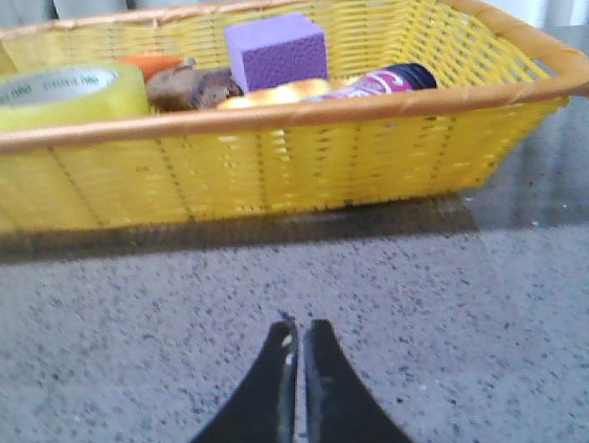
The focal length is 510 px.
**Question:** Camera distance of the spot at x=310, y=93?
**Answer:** 302 millimetres

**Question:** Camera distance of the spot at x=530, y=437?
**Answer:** 161 millimetres

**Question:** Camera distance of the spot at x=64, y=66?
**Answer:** 369 millimetres

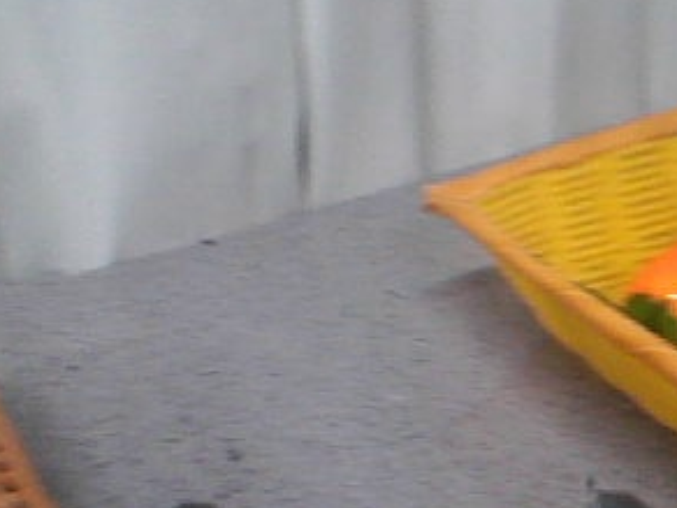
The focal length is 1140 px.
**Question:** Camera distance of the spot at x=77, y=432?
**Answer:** 469 millimetres

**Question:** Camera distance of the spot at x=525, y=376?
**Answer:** 477 millimetres

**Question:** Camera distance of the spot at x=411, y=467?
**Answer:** 431 millimetres

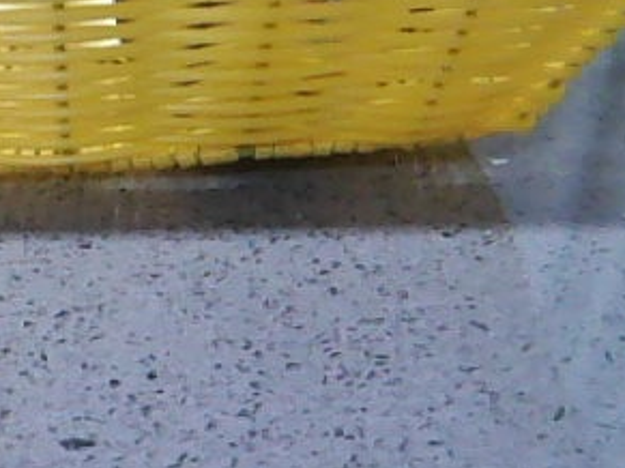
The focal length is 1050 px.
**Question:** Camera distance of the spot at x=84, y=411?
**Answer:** 195 millimetres

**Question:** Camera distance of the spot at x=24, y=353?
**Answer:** 207 millimetres

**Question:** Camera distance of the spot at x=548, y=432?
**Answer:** 200 millimetres

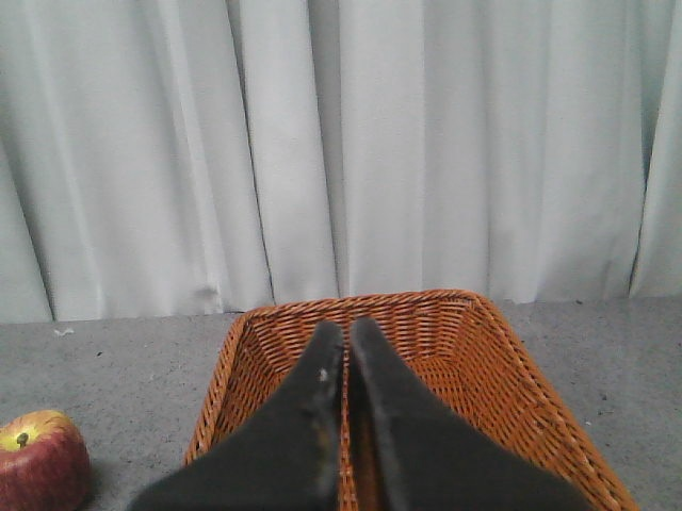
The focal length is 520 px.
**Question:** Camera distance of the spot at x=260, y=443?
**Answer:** 64 millimetres

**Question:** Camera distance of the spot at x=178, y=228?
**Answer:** 626 millimetres

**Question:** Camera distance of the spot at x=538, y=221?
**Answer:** 604 millimetres

